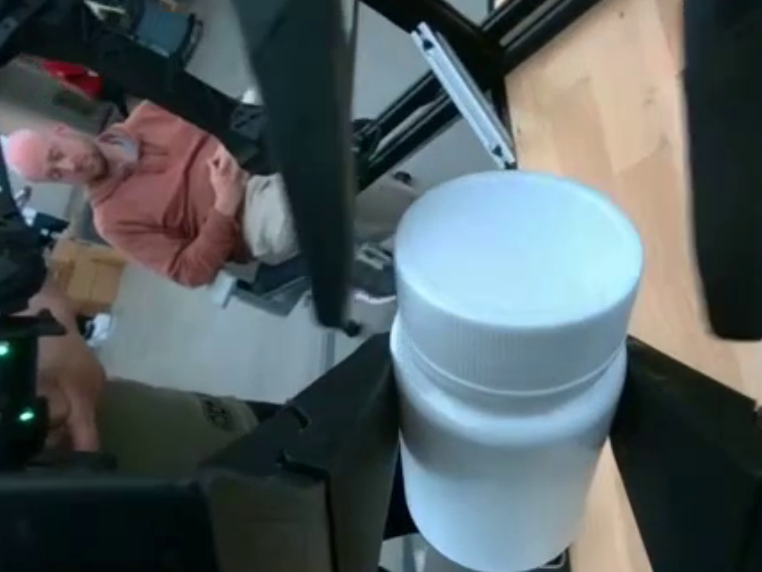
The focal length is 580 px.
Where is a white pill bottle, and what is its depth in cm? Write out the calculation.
Location: (517, 243)
Opposite edges: (396, 366), (623, 378)
Size in pixels = √((623 − 396)² + (378 − 366)²) = 227 px
Physical size ≈ 3.4 cm
Distance from the camera = focal length × physical size ÷ size in pixels = 580 × 3.4 ÷ 227 = 8.7 cm
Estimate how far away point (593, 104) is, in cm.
47.9
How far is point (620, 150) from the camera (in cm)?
44.4
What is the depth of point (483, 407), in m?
0.082
